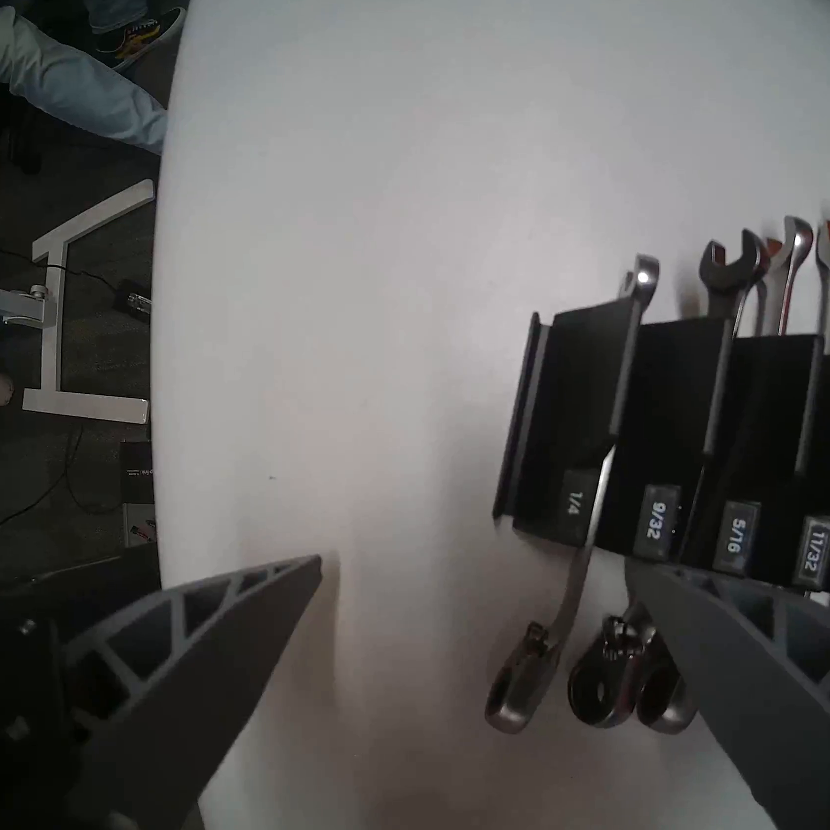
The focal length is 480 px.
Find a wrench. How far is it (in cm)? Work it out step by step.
Location: (726, 283)
Edge pixels: (700, 261), (751, 286)
Span in the image = sqrt((751 - 700)^2 + (286 - 261)^2) = 57 px
True span ≈ 1.5 cm
Depth = focal length * true span / span in the image = 480 * 1.5 / 57 = 12.6 cm
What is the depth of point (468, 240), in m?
0.134
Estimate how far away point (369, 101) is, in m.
0.138
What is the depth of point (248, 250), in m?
0.140
